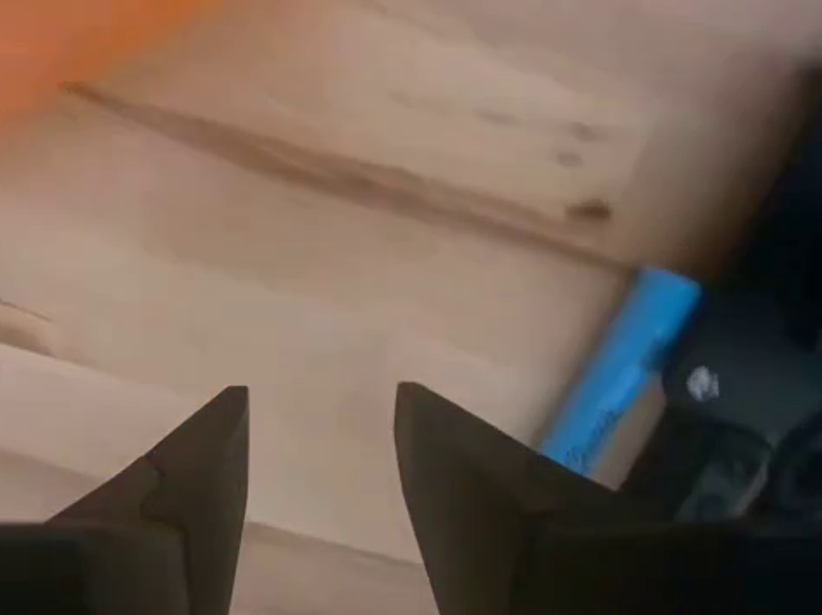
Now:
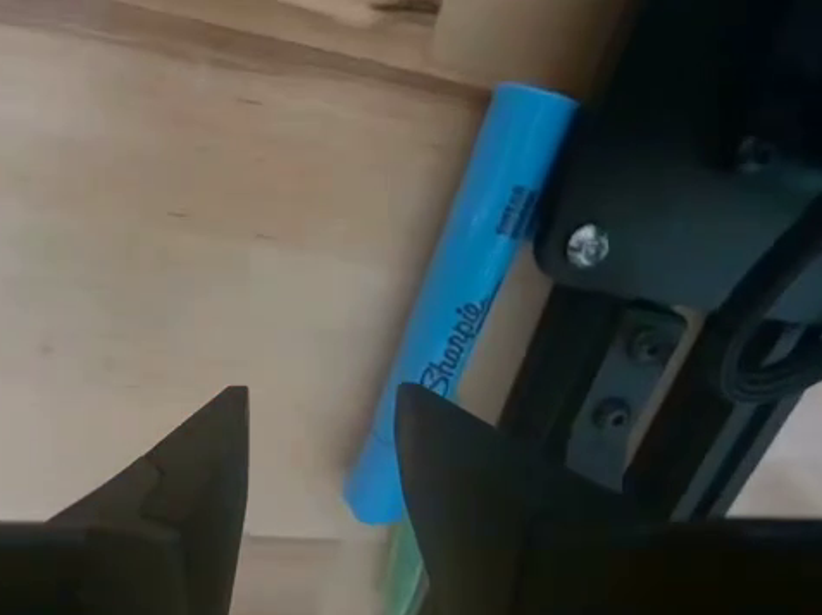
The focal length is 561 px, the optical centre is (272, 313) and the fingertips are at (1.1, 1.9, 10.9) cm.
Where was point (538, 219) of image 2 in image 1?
[667, 360]
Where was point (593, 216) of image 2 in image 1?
[708, 363]
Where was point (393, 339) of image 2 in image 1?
[541, 426]
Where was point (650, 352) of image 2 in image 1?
[741, 465]
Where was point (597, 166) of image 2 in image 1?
[715, 331]
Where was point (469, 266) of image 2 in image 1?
[610, 384]
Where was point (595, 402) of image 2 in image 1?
[699, 495]
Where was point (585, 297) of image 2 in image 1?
[693, 417]
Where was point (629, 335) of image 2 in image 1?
[728, 451]
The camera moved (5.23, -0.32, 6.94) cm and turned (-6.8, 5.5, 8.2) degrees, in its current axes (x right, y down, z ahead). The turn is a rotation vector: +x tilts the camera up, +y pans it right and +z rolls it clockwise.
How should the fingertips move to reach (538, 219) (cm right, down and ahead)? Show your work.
In image 1: (667, 360)
Lens distortion: too large to triangulate
Depth by eye: about 12.8 cm
Right of the camera = (x - centre x) * depth / focal length = (538 - 272) * 12.8 / 561 = 6.1 cm
Down from the camera = (y - centre y) * depth / focal length = (219 - 313) * 12.8 / 561 = -2.1 cm
Offset = (right, down, depth) - fingertips = (6.1, -2.1, 12.8) - (1.1, 1.9, 10.9) = (5.0, -4.0, 1.9) cm
Between the fingers? no
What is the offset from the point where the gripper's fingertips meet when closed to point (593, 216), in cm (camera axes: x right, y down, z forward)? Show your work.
In image 1: (708, 363)
Lens distortion: small, but there's too little parallax to triangulate reliably
Depth by eye: about 12.3 cm
Right of the camera = (x - centre x) * depth / focal length = (593 - 272) * 12.3 / 561 = 7.0 cm
Down from the camera = (y - centre y) * depth / focal length = (216 - 313) * 12.3 / 561 = -2.1 cm
Offset = (right, down, depth) - fingertips = (7.0, -2.1, 12.3) - (1.1, 1.9, 10.9) = (5.9, -4.0, 1.4) cm
Between the fingers? no
